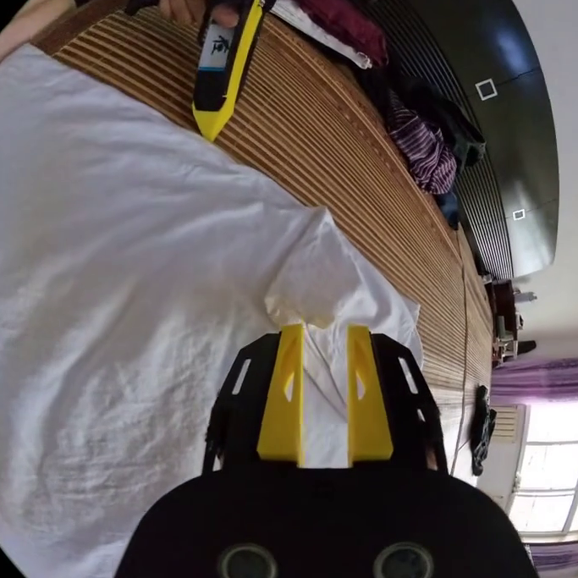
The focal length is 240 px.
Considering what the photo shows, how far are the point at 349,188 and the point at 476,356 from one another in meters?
1.061

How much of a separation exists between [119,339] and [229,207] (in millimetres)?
149

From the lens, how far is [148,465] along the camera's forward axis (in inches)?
5.56

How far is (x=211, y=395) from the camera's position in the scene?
189mm

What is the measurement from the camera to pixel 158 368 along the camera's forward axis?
0.167m

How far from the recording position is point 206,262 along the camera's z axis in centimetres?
20.3

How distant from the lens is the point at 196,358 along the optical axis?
188mm

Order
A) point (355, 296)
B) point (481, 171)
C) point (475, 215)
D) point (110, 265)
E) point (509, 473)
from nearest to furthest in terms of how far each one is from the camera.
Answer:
1. point (110, 265)
2. point (355, 296)
3. point (481, 171)
4. point (475, 215)
5. point (509, 473)

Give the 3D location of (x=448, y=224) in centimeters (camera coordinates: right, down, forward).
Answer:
(62.0, -26.3, 78.4)

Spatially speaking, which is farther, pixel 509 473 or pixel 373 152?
pixel 509 473

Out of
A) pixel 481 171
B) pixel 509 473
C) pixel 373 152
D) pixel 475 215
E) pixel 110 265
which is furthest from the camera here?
pixel 509 473

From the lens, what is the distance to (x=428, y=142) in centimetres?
53.1

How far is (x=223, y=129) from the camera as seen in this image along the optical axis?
232 mm

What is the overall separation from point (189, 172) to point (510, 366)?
4.924 meters

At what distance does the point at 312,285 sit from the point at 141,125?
0.789 feet

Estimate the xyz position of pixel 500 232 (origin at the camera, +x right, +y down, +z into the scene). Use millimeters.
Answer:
(1430, -415, 1195)

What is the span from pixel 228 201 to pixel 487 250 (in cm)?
194.7

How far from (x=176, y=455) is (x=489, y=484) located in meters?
5.161

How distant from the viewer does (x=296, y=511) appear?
0.124ft

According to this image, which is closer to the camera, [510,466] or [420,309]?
[420,309]

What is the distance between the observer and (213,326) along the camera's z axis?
201 mm

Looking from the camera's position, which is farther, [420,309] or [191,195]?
[420,309]

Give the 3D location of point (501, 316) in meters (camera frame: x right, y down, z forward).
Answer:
(2.019, 0.244, 1.689)
